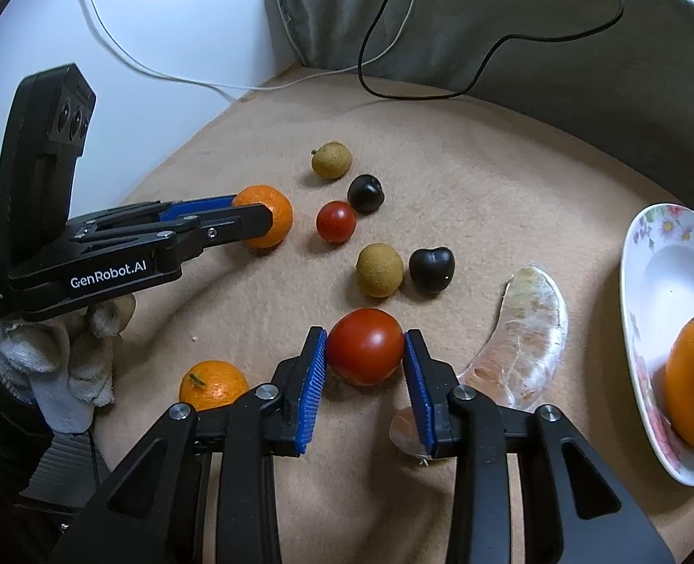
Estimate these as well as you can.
point (612,257) vs point (415,511) nearer camera	Point (415,511)
lens-to-point (583,299) distance	122 mm
estimated depth of point (375,211)	183 mm
point (478,34) depth (from camera)	175 mm
point (306,469) distance from lens	112 mm
point (208,69) camera range	276 mm
